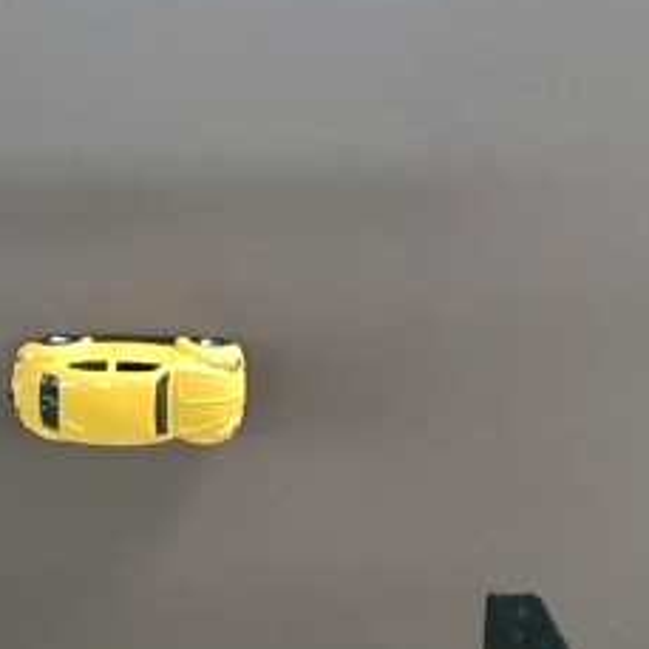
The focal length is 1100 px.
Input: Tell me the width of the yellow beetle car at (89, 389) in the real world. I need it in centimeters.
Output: about 4.7 centimeters
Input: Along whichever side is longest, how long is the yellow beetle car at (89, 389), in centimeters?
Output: about 10.4 centimeters
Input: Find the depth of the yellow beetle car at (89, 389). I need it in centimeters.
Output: about 47.8 centimeters
